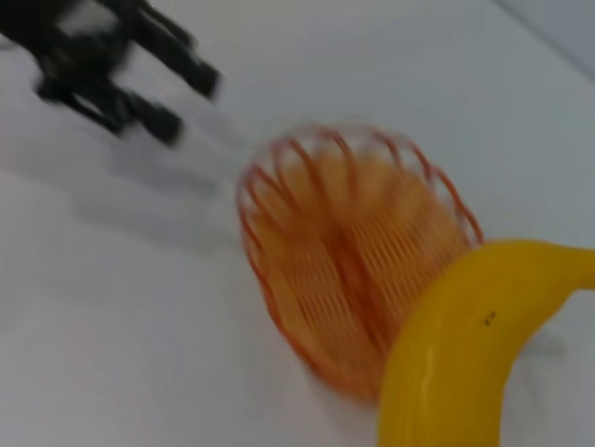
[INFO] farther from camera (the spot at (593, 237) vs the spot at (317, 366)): the spot at (593, 237)
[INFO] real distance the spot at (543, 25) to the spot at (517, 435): 38.7 cm
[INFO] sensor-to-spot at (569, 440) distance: 29.4 cm
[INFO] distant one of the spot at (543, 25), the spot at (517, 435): the spot at (543, 25)
